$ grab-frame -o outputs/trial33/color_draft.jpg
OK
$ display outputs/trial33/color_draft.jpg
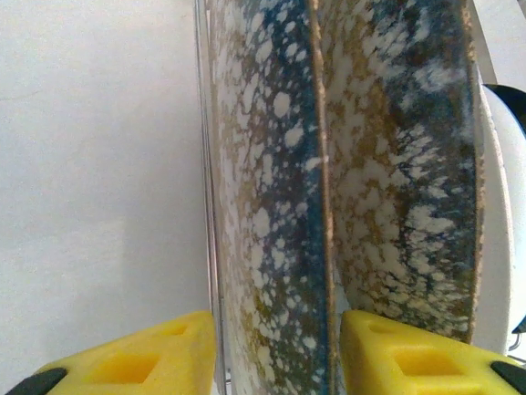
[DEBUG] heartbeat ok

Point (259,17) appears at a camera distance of 7 centimeters.
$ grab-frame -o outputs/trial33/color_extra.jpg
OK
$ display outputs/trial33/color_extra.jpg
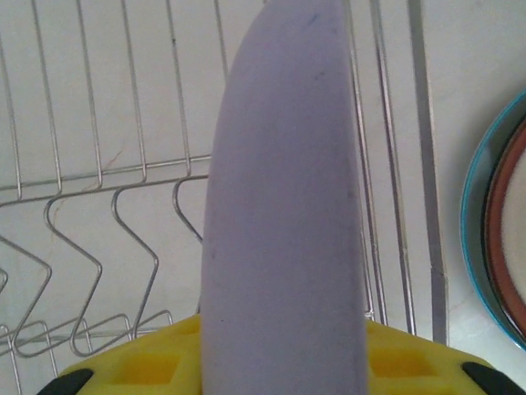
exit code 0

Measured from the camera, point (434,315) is 24 centimeters away.
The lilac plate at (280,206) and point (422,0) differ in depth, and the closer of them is the lilac plate at (280,206).
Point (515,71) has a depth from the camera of 22 centimeters.
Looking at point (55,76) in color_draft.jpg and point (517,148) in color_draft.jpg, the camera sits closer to point (517,148) in color_draft.jpg.
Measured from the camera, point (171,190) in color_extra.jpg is 25 centimeters away.
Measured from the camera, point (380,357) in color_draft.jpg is 7 centimeters away.
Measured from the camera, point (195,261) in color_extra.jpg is 25 centimeters away.
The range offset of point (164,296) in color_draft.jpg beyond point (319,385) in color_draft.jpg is 22 centimeters.
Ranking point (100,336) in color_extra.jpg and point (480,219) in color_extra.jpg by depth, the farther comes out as point (100,336) in color_extra.jpg.
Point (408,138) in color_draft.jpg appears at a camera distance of 7 centimeters.
